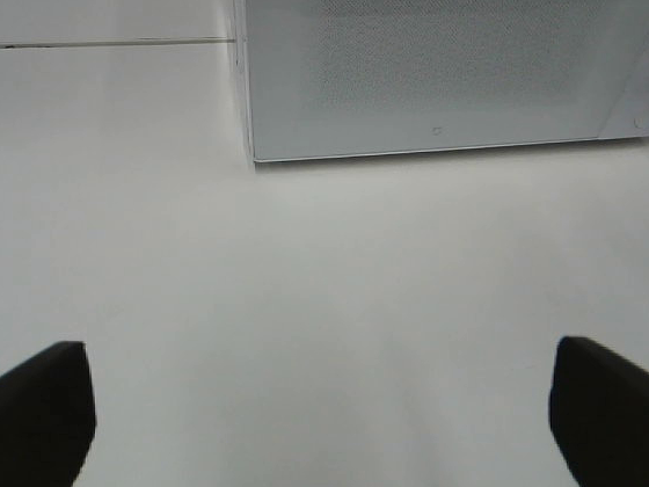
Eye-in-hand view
Q1. Please tell me the depth of the surface at (574, 2) as seen from the camera. In inches, please. Just the number.
A1. 18

Q2. Is the distance from the camera to the surface at (17, 304) smaller than the distance from the camera to the surface at (536, 181)?
A2. yes

Q3. Tell me how far it is between the surface at (17, 304) and the surface at (72, 35). In inches, please. Just the number.
A3. 15

Q4. Camera distance of the surface at (526, 67)? In inches, please. Just the number.
A4. 19

Q5. Estimate depth: the surface at (262, 325). In inches, please. Just the number.
A5. 17

Q6. Estimate, in the real 3D scene, the distance from the surface at (262, 325) to the surface at (536, 181). In inches, please. Just the number.
A6. 12

Q7. How much farther off is the surface at (72, 35) than the surface at (8, 252)? In inches, please. Just the number.
A7. 9

